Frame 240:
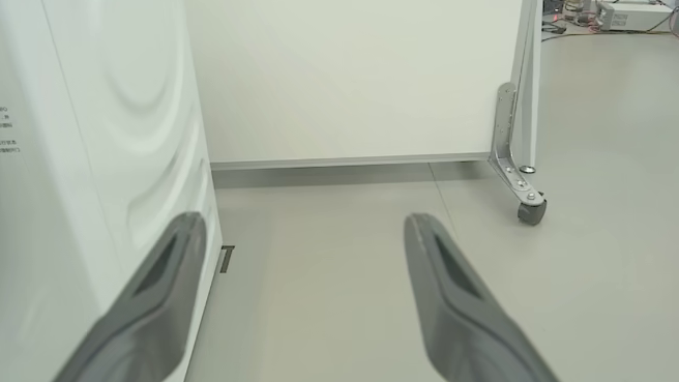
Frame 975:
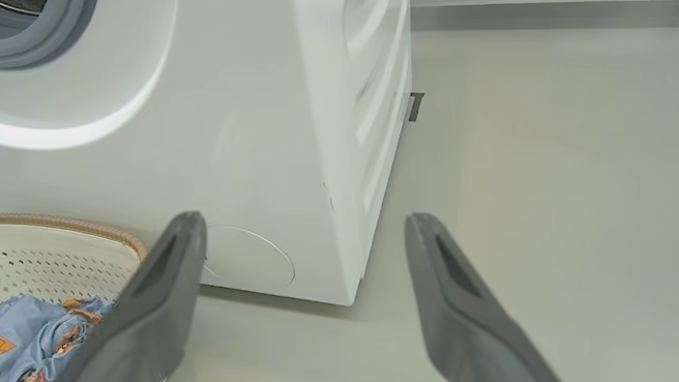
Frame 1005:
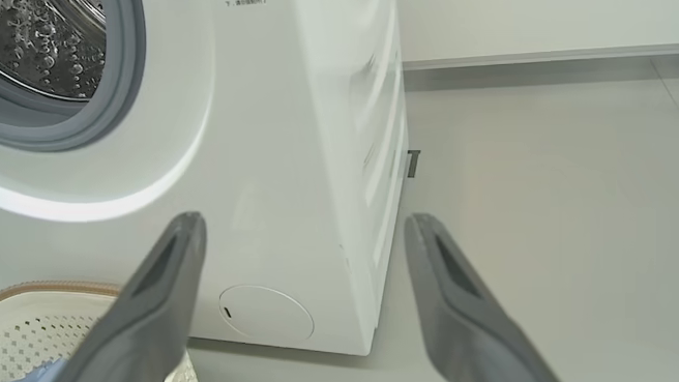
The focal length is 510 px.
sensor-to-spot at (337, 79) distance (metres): 0.430
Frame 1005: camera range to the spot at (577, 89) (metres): 1.033
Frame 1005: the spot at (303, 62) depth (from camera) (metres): 0.359
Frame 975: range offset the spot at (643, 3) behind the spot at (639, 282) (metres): 0.478
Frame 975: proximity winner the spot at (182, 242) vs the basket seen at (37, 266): spot at (182, 242)
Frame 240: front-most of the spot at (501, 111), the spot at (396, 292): spot at (396, 292)
